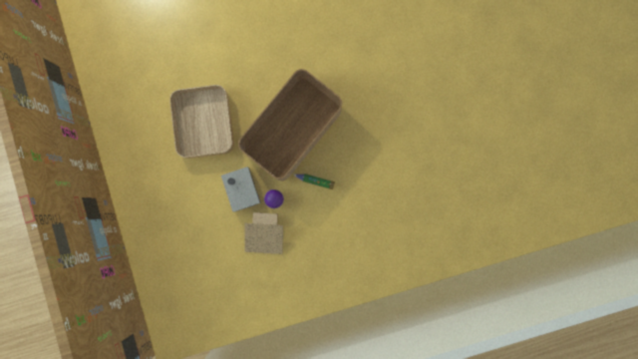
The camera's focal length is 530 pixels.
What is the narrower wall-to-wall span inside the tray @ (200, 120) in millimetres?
122
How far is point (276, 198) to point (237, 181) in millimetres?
94
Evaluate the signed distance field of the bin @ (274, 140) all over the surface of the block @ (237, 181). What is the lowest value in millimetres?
18
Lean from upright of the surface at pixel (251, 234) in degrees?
65
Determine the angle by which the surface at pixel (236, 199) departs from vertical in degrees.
89
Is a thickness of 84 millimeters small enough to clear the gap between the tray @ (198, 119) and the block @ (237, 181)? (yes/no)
no
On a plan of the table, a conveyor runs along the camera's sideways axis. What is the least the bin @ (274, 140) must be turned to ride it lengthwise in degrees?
51
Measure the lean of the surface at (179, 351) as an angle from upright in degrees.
90
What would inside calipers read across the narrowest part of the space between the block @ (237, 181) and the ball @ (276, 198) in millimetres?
10
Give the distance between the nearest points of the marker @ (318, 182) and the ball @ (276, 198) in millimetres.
47
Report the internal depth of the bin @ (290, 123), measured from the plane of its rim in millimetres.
80
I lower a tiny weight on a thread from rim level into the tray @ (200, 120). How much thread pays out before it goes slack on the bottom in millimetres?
33
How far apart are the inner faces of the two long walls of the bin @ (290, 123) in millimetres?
119
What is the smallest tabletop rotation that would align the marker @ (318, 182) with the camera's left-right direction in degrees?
16
